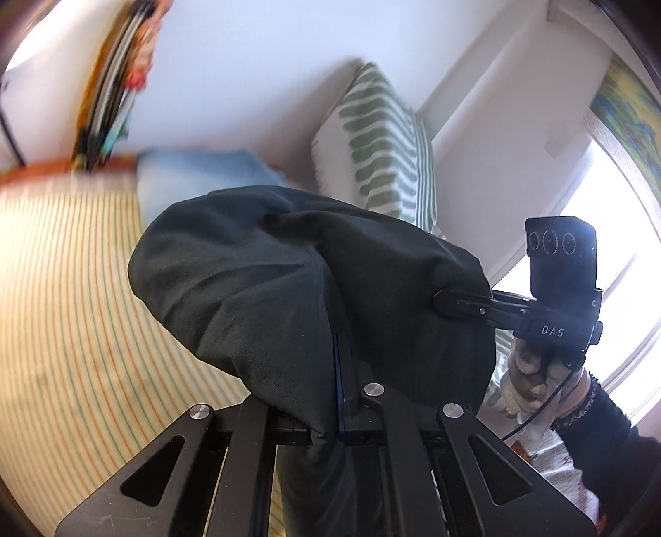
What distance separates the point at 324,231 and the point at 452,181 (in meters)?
1.309

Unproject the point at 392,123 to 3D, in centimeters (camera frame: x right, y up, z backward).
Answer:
(17.6, 40.0, -58.5)

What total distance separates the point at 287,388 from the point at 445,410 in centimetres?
5.7

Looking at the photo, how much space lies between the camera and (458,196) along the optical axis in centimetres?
119.2

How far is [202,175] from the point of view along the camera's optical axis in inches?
14.21

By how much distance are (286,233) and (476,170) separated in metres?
1.357

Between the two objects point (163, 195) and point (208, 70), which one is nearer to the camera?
point (163, 195)

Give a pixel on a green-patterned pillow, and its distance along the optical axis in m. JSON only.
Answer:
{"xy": [380, 149], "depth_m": 0.588}

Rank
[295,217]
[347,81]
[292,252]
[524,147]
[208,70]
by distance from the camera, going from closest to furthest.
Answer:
[292,252], [295,217], [208,70], [347,81], [524,147]

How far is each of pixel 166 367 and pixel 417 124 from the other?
1.035m

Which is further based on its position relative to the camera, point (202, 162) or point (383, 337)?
point (202, 162)

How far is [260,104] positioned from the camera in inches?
19.41

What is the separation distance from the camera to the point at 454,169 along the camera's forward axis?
1.169 m

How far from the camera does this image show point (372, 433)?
7.1 cm

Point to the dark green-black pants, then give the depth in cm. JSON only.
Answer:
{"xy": [256, 281], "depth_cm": 11.4}

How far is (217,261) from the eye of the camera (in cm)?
11.4

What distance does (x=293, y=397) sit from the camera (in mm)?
82

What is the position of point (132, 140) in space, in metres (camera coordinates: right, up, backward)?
(-0.379, 0.259, -0.338)

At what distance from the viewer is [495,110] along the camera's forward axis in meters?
0.920

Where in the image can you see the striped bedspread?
(70, 314)
